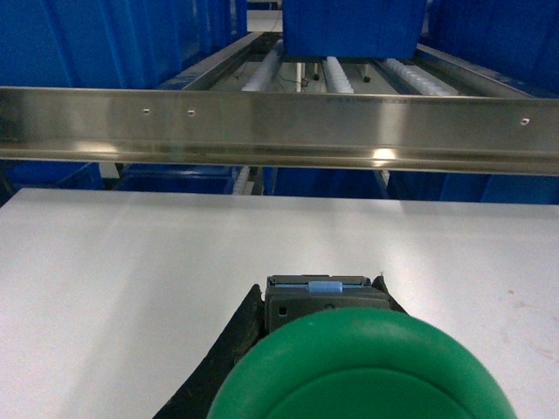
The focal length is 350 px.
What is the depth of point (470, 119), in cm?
42.5
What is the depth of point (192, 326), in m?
0.382
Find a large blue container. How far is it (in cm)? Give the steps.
Location: (323, 28)
Opposite edges: (284, 29), (420, 29)
Size in pixels = 420 - 284 = 136 px
Physical size ≈ 32.4 cm
Depth = focal length · physical size / size in pixels = 350 · 32.4 / 136 = 83.4 cm
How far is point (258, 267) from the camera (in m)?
0.443
